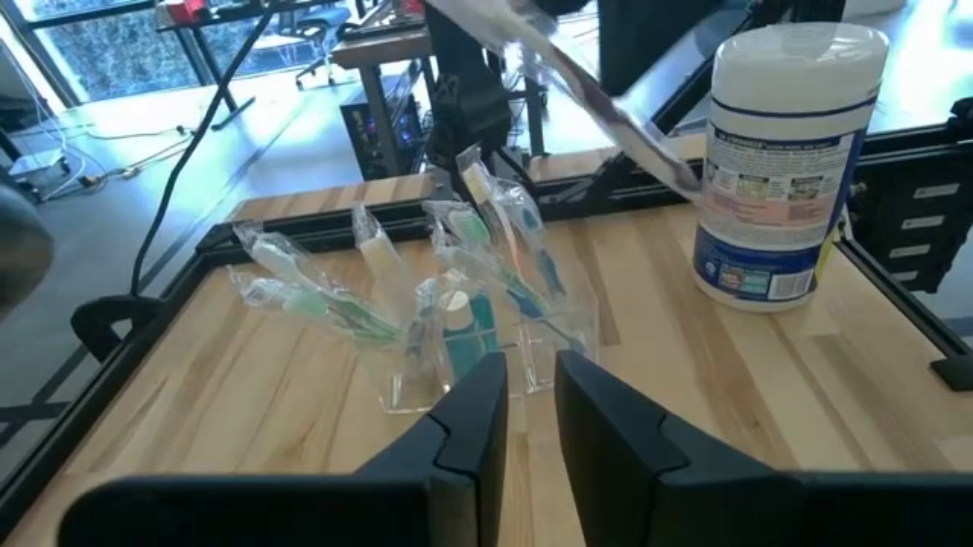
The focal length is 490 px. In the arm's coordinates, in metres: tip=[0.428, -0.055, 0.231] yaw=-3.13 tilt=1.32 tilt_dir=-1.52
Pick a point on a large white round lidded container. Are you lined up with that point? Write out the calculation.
Large white round lidded container: pixel (791, 152)
Where the gripper would land, going straight down: below the picture
Offset right in the picture ≈ 0.189 m
Offset up in the picture ≈ 0.248 m
Picture right, in the arm's axes = (cos(yaw), sin(yaw)) = (cos(-3.13), sin(-3.13)) = (-1.000, -0.012)
Picture up, in the arm's axes = (-sin(yaw), cos(yaw)) = (0.012, -1.000)
Move = offset right · picture right + offset up · picture up = 0.189 · (-1.000, -0.012) + 0.248 · (0.012, -1.000) = (-0.186, -0.250) m
New position = tip + move = (0.428, -0.055) + (-0.186, -0.250) = (0.242, -0.305) m
Distance to move = √((-0.186)² + (-0.250)²) = 0.312 m
Lined up (within 0.02 m)? 0.312 ≥ 0.02, so no
